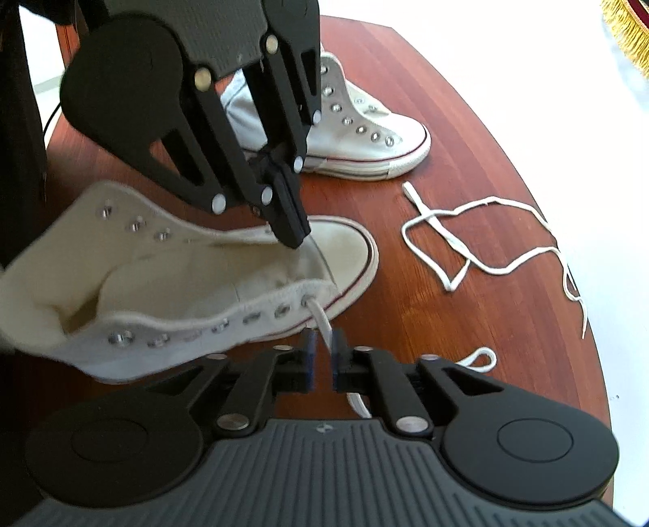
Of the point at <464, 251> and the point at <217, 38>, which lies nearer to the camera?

The closer one is the point at <217, 38>.

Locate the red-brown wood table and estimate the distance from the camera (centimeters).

<467, 170>, 38.8 cm

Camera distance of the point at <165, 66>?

About 7.7 cm.

